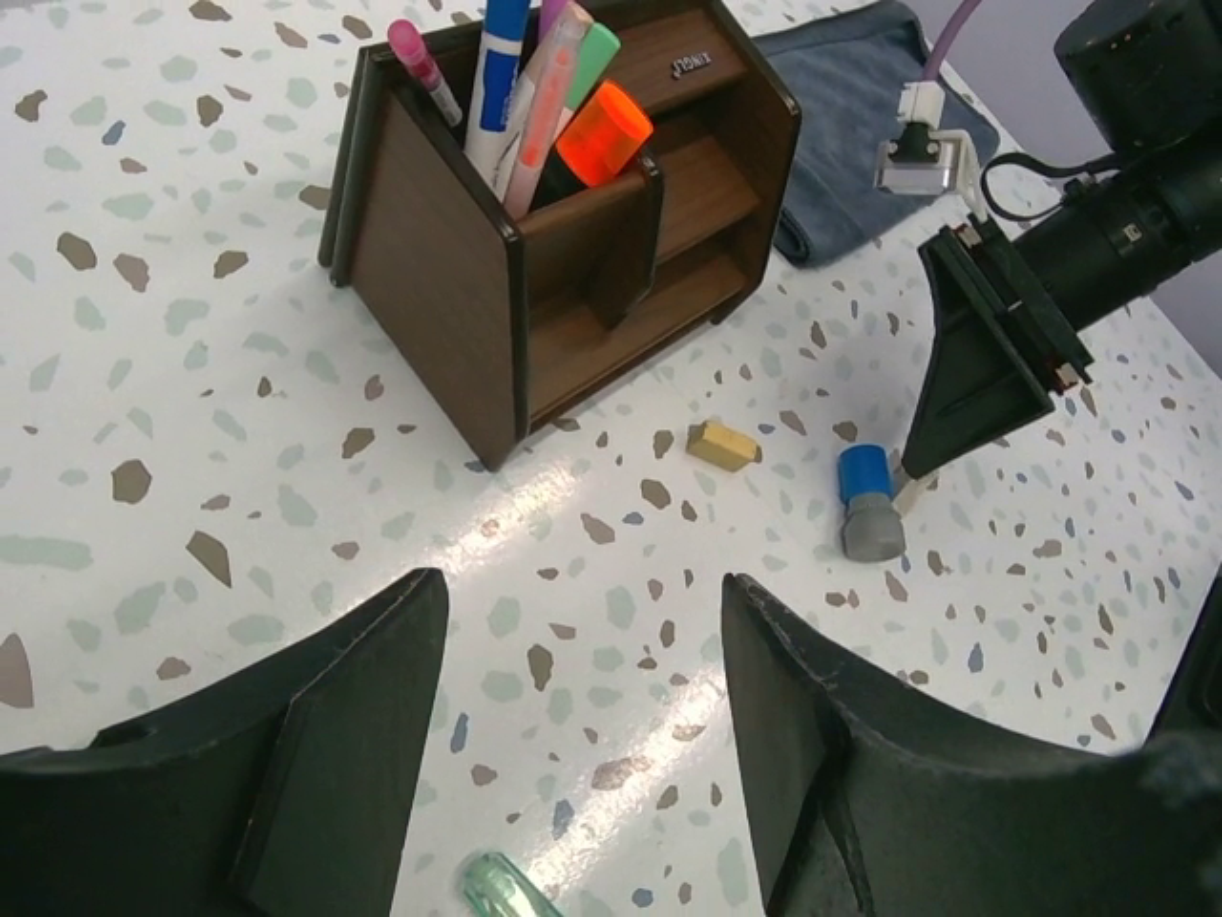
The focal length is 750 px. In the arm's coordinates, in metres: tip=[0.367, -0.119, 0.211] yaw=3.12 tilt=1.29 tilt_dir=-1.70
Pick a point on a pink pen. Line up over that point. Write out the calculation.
Pink pen: pixel (405, 39)
Where the gripper would land: (435, 704)
Offset right in the picture ~ -0.052 m
Offset up in the picture ~ 0.174 m
Picture right, in the arm's axes = (cos(yaw), sin(yaw)) = (cos(3.12), sin(3.12)) = (-1.000, 0.022)
Picture up, in the arm's axes = (-sin(yaw), cos(yaw)) = (-0.022, -1.000)
Move = offset right * picture right + offset up * picture up = -0.052 * (-1.000, 0.022) + 0.174 * (-0.022, -1.000) = (0.048, -0.175) m
Target = tip + move = (0.367, -0.119) + (0.048, -0.175) = (0.415, -0.294) m
Length of the move = sqrt(0.048**2 + (-0.175)**2) = 0.181 m
Lined up to begin with (within 0.02 m)? 0.181 >= 0.02, so no
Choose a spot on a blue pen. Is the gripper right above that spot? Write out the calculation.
Blue pen: pixel (503, 37)
Where the gripper would land: (435, 704)
Offset right in the picture ~ -0.020 m, after correcting for the viewing angle (in raw pixels, the point is right of the landing spot)
Offset up in the picture ~ 0.208 m
Picture right, in the arm's axes = (cos(yaw), sin(yaw)) = (cos(3.12), sin(3.12)) = (-1.000, 0.022)
Picture up, in the arm's axes = (-sin(yaw), cos(yaw)) = (-0.022, -1.000)
Move = offset right * picture right + offset up * picture up = -0.020 * (-1.000, 0.022) + 0.208 * (-0.022, -1.000) = (0.015, -0.208) m
Target = tip + move = (0.367, -0.119) + (0.015, -0.208) = (0.382, -0.327) m
Length of the move = sqrt(0.015**2 + (-0.208)**2) = 0.209 m
Lined up (within 0.02 m)? 0.209 >= 0.02, so no
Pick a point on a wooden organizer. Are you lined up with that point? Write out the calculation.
Wooden organizer: pixel (520, 316)
Where the gripper would land: (435, 704)
Offset right in the picture ~ 0.003 m
Offset up in the picture ~ 0.130 m
Picture right, in the arm's axes = (cos(yaw), sin(yaw)) = (cos(3.12), sin(3.12)) = (-1.000, 0.022)
Picture up, in the arm's axes = (-sin(yaw), cos(yaw)) = (-0.022, -1.000)
Move = offset right * picture right + offset up * picture up = 0.003 * (-1.000, 0.022) + 0.130 * (-0.022, -1.000) = (-0.006, -0.130) m
Target = tip + move = (0.367, -0.119) + (-0.006, -0.130) = (0.361, -0.249) m
Length of the move = sqrt((-0.006)**2 + (-0.130)**2) = 0.130 m
Lined up (within 0.02 m)? 0.130 >= 0.02, so no
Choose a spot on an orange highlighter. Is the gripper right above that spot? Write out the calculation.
Orange highlighter: pixel (608, 128)
Where the gripper would land: (435, 704)
Offset right in the picture ~ 0.025 m
Offset up in the picture ~ 0.196 m
Picture right, in the arm's axes = (cos(yaw), sin(yaw)) = (cos(3.12), sin(3.12)) = (-1.000, 0.022)
Picture up, in the arm's axes = (-sin(yaw), cos(yaw)) = (-0.022, -1.000)
Move = offset right * picture right + offset up * picture up = 0.025 * (-1.000, 0.022) + 0.196 * (-0.022, -1.000) = (-0.029, -0.195) m
Target = tip + move = (0.367, -0.119) + (-0.029, -0.195) = (0.338, -0.314) m
Length of the move = sqrt((-0.029)**2 + (-0.195)**2) = 0.197 m
Lined up (within 0.02 m)? 0.197 >= 0.02, so no
